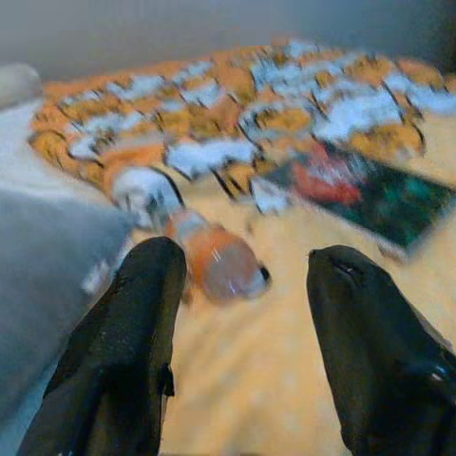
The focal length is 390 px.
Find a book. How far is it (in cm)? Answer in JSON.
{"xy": [396, 204], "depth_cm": 44.5}
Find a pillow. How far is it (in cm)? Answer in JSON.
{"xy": [4, 263], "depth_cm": 30.4}
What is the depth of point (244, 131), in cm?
72.3
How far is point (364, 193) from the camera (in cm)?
46.7
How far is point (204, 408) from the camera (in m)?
0.302
